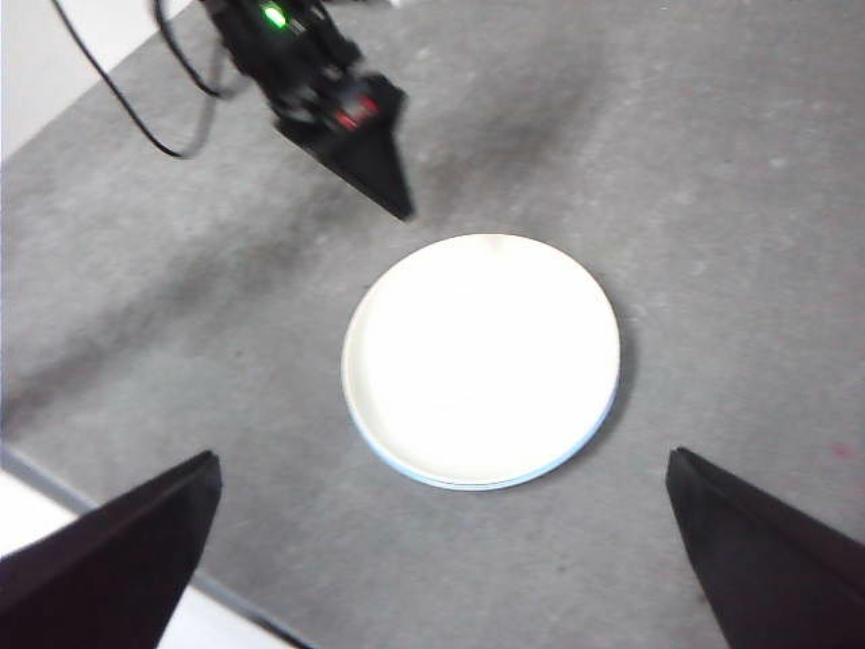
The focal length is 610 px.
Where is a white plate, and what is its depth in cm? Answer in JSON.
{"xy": [481, 345], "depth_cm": 47.7}
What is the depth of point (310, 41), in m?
0.354
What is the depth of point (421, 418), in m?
0.449
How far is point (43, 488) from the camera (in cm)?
48.1
